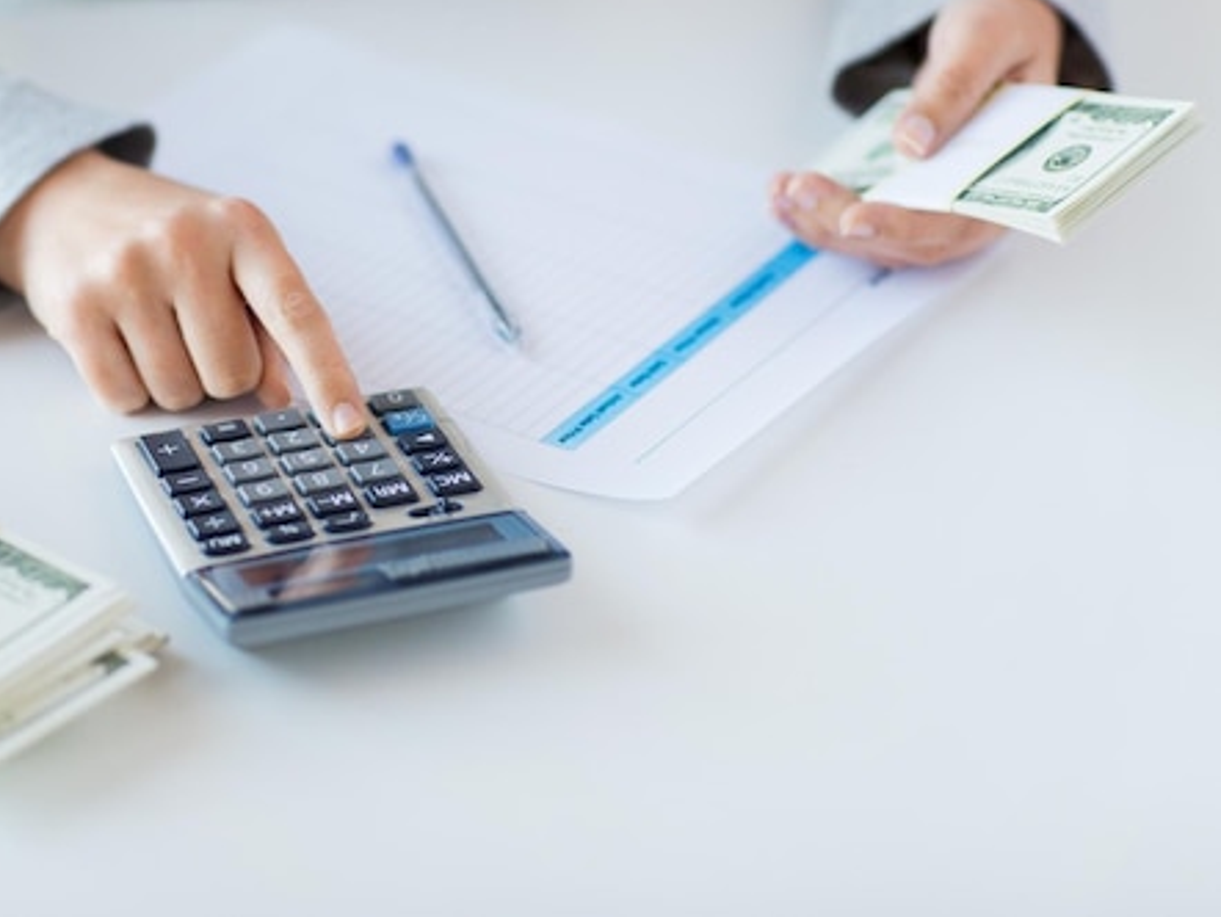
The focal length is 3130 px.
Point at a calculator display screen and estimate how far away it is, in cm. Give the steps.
Pixel: (377, 564)
Edge pixels: (211, 589), (551, 542)
Apparent size = sqrt((551 - 211)^2 + (589 - 542)^2) = 343 px
Physical size ≈ 9.7 cm
Distance = focal length * physical size / apparent size = 3130 * 9.7 / 343 = 88.5 cm
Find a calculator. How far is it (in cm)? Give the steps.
Pixel: (335, 517)
Edge pixels: (142, 506), (562, 545)
Apparent size = sqrt((562 - 142)^2 + (545 - 506)^2) = 422 px
Physical size ≈ 12.2 cm
Distance = focal length * physical size / apparent size = 3130 * 12.2 / 422 = 90.5 cm
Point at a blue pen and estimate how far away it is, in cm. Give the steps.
Pixel: (459, 247)
Edge pixels: (396, 145), (515, 343)
Apparent size = sqrt((515 - 396)^2 + (343 - 145)^2) = 231 px
Physical size ≈ 7.6 cm
Distance = focal length * physical size / apparent size = 3130 * 7.6 / 231 = 103.0 cm
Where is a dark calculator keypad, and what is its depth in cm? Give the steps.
Pixel: (308, 476)
Edge pixels: (161, 487), (465, 465)
Apparent size = sqrt((465 - 161)^2 + (487 - 465)^2) = 305 px
Physical size ≈ 9.0 cm
Distance = focal length * physical size / apparent size = 3130 * 9.0 / 305 = 92.4 cm
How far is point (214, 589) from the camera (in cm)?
87.3
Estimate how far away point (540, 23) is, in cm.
125.4
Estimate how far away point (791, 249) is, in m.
1.084
